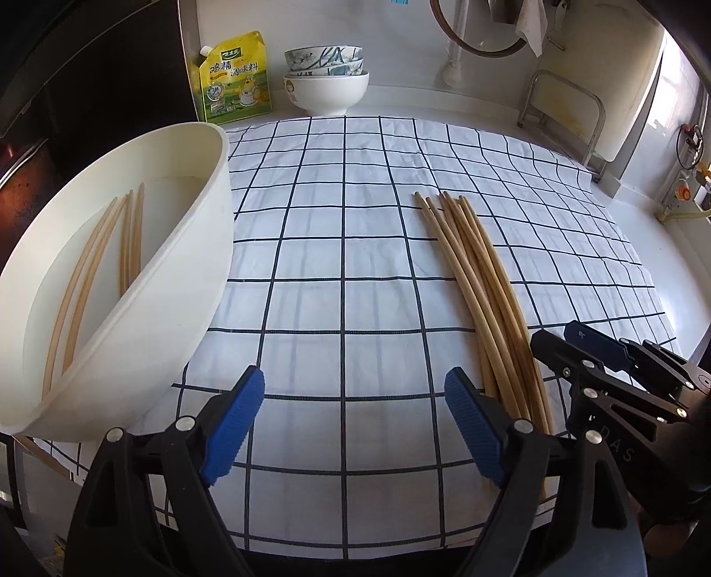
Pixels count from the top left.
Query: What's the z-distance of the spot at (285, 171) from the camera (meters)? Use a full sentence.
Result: The estimated depth of the spot at (285, 171) from the camera is 0.255m.
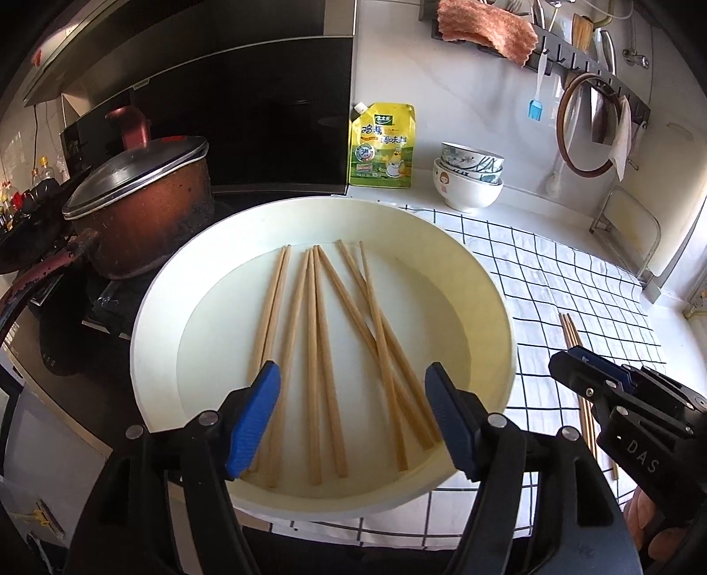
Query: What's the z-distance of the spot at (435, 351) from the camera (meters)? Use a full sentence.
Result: The estimated depth of the spot at (435, 351) from the camera is 0.221m.
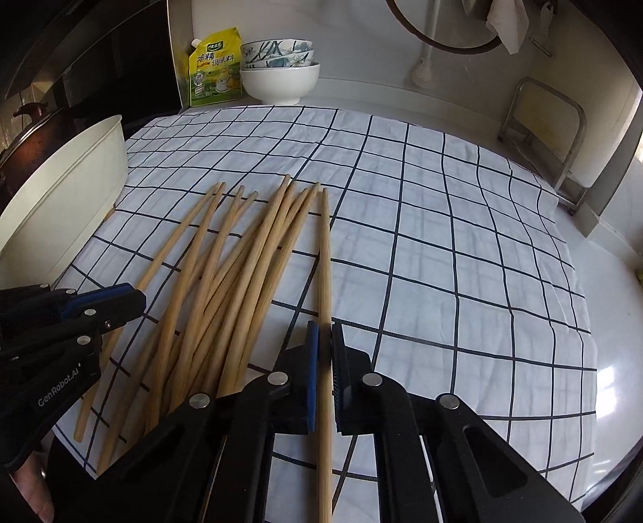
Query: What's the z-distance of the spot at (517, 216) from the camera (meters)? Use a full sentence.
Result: The estimated depth of the spot at (517, 216) from the camera is 0.200m.
